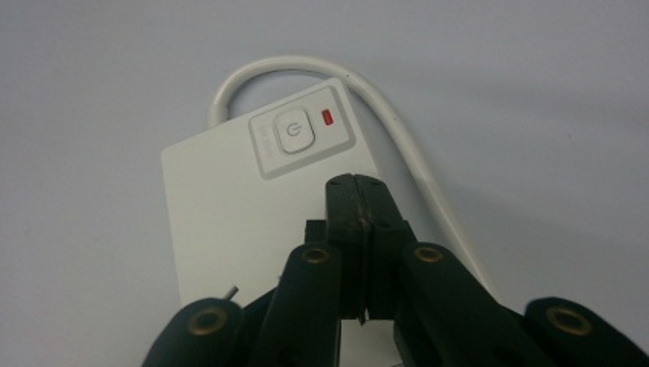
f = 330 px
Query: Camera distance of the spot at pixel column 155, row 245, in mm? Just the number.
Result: 158
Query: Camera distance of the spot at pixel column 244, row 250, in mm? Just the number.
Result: 121
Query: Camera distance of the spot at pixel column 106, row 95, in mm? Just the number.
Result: 196
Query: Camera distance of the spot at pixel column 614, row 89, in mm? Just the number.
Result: 129
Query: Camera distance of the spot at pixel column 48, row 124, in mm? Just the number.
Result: 201
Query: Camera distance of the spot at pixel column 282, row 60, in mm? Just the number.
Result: 164
